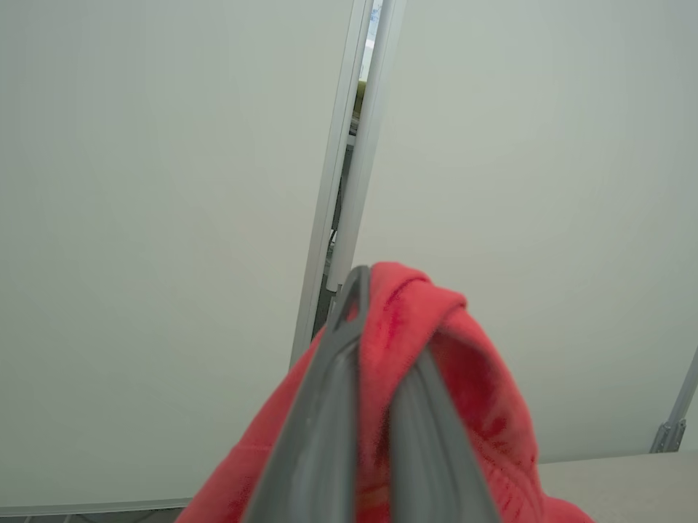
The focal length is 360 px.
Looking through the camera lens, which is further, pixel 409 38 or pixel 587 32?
pixel 587 32

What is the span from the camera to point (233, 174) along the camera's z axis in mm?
538

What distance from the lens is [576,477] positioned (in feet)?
1.423

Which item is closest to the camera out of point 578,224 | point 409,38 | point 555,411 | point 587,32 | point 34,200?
point 34,200

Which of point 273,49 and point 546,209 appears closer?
point 273,49

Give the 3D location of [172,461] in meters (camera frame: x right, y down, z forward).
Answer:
(-0.302, 0.343, 0.623)

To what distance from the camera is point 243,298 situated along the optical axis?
0.587 metres

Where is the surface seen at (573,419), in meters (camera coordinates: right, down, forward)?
(0.576, 0.408, 0.865)

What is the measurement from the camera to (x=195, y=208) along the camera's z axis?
21.13 inches

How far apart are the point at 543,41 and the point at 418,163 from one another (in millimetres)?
316

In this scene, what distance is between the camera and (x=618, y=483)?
426 millimetres

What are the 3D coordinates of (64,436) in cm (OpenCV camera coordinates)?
(-44.1, 27.3, 56.6)

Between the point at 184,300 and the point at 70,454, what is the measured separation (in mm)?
310

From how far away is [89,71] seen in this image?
46.3cm

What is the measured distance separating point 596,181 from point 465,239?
0.323 meters

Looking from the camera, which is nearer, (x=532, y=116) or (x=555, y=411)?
(x=532, y=116)

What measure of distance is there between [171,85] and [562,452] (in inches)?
45.84

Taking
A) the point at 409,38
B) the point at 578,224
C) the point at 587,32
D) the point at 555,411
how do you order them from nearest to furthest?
the point at 409,38 < the point at 587,32 < the point at 578,224 < the point at 555,411

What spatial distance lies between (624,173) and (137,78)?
903mm

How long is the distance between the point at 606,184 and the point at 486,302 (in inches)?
14.33

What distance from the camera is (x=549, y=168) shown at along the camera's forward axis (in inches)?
26.09

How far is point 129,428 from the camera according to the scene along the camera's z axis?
58.9 centimetres

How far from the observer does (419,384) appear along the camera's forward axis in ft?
0.209
